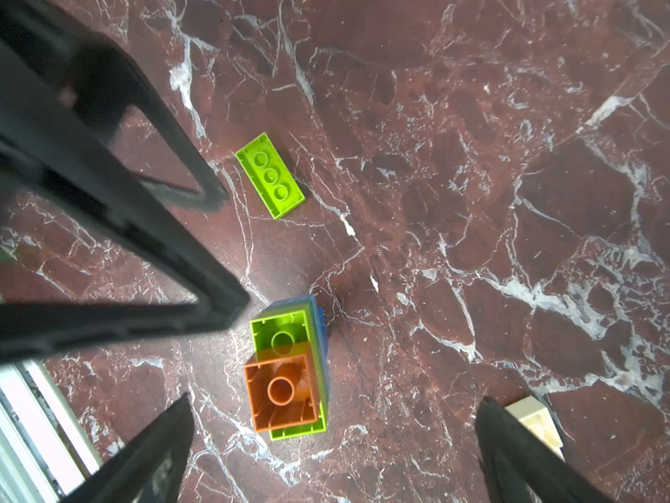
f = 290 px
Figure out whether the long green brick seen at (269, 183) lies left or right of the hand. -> Left
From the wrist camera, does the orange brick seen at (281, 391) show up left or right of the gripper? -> Left
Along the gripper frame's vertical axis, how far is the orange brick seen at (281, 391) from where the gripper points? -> Down by 3.6 cm
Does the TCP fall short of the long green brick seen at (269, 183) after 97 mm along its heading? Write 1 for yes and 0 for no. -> 1
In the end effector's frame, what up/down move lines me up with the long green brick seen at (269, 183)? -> Up by 2.5 cm
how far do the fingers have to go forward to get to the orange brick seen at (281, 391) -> 3.6 cm
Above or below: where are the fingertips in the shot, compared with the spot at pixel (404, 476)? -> Above
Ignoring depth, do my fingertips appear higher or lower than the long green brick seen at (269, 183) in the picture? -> Lower
